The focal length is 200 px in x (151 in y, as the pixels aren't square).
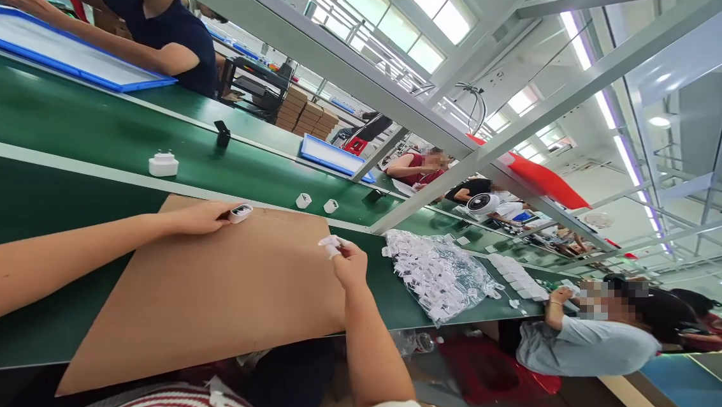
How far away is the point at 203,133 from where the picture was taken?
2.259ft

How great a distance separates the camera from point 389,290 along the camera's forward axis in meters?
0.56

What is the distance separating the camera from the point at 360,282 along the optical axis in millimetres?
355

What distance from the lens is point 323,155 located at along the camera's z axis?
104.2 centimetres

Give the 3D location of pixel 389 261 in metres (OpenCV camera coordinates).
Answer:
(0.091, 0.247, 0.638)

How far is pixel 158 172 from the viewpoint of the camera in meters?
0.43

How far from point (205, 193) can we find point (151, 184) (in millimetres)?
99

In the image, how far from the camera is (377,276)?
1.937 feet

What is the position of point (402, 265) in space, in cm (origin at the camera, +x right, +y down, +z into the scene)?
(13.0, 26.1, 62.7)

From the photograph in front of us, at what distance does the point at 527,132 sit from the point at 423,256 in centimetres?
54.4

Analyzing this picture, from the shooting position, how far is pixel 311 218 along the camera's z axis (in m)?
0.60

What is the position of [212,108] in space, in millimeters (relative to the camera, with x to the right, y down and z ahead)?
(-698, -588, 924)

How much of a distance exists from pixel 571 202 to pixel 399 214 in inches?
21.74

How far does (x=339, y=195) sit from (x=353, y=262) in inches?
24.34

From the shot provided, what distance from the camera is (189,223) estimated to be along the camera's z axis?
1.009 feet

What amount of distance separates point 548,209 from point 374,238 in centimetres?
81.0

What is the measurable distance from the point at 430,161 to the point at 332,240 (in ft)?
4.66

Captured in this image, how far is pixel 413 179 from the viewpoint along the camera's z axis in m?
1.60
